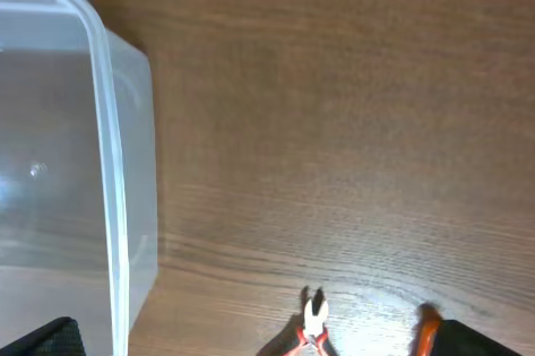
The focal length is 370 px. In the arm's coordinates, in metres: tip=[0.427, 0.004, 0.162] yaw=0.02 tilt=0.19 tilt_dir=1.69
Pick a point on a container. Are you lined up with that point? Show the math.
Container: pixel (26, 168)
Spot straight below the gripper: (259, 194)
Offset right in the image ≈ -0.167 m
Offset up in the image ≈ 0.015 m
Image right, in the arm's axes = (cos(yaw), sin(yaw)) = (cos(0.02), sin(0.02)) = (1.000, 0.020)
Image up, in the arm's axes = (-sin(yaw), cos(yaw)) = (-0.020, 1.000)
Move = offset right × image right + offset up × image up = -0.167 × (1.000, 0.020) + 0.015 × (-0.020, 1.000) = (-0.167, 0.012) m
Target = tip + move = (0.427, 0.004) + (-0.167, 0.012) = (0.260, 0.016) m
Distance to move = √((-0.167)² + 0.012²) = 0.167 m
Lined up (within 0.02 m)? 0.167 ≥ 0.02, so no
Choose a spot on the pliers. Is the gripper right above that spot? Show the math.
Pliers: pixel (310, 333)
Spot straight below the gripper: (259, 194)
Offset right in the image ≈ 0.040 m
Offset up in the image ≈ -0.108 m
Image right, in the arm's axes = (cos(yaw), sin(yaw)) = (cos(0.02), sin(0.02)) = (1.000, 0.020)
Image up, in the arm's axes = (-sin(yaw), cos(yaw)) = (-0.020, 1.000)
Move = offset right × image right + offset up × image up = 0.040 × (1.000, 0.020) + (-0.108) × (-0.020, 1.000) = (0.042, -0.107) m
Target = tip + move = (0.427, 0.004) + (0.042, -0.107) = (0.469, -0.103) m
Distance to move = √(0.042² + (-0.107)²) = 0.115 m
Lined up (within 0.02 m)? 0.115 ≥ 0.02, so no
